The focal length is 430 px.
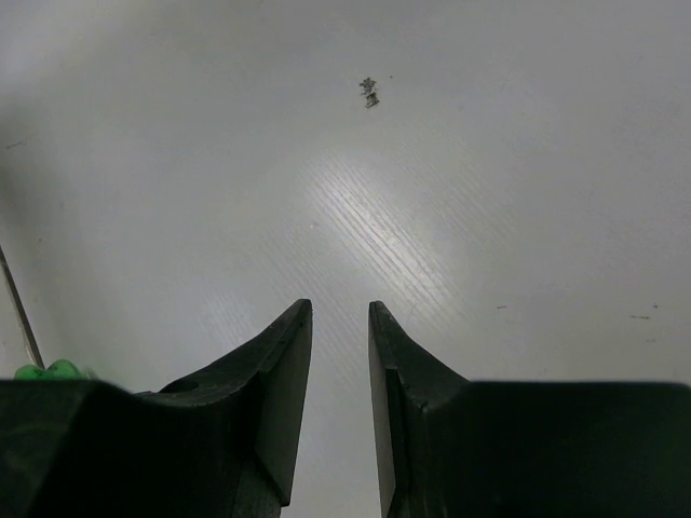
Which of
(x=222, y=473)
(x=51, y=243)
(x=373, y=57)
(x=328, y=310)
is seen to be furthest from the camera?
(x=51, y=243)

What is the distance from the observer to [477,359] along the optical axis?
0.278 m

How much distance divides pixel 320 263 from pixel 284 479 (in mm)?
234

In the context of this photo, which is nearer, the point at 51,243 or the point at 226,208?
the point at 226,208

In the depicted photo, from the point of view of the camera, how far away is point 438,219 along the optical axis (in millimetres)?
310

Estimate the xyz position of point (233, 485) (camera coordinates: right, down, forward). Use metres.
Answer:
(-0.019, 0.036, 0.066)

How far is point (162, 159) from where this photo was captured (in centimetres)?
40.9

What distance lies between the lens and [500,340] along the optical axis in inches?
10.88

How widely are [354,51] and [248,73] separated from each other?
10.6 cm

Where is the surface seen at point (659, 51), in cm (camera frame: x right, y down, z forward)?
(21.3, -14.4, 29.4)

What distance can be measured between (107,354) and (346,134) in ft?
0.925

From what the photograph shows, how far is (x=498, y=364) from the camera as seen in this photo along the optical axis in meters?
0.273

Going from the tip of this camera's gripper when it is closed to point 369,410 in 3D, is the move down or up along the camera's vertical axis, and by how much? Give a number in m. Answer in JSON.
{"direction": "down", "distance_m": 0.087}

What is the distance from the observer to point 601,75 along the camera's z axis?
302 millimetres

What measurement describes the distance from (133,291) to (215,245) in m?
0.090

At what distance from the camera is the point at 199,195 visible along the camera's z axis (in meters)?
0.384

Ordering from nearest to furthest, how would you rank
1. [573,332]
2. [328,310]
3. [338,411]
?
[573,332] → [338,411] → [328,310]

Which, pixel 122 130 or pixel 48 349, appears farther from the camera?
pixel 122 130

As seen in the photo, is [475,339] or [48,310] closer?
[475,339]

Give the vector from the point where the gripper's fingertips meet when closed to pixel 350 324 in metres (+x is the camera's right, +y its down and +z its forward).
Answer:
(0.002, 0.031, 0.160)

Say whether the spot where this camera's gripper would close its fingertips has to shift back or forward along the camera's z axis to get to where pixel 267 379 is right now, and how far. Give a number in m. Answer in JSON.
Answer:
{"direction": "back", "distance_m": 0.068}

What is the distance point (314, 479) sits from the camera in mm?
288

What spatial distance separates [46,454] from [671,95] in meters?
0.368

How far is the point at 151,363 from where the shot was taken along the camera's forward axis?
352mm

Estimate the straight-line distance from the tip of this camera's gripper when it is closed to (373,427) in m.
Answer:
0.169

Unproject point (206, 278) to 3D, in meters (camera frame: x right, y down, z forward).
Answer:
(-0.125, 0.019, 0.357)

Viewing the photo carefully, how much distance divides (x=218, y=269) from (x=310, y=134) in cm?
13.9
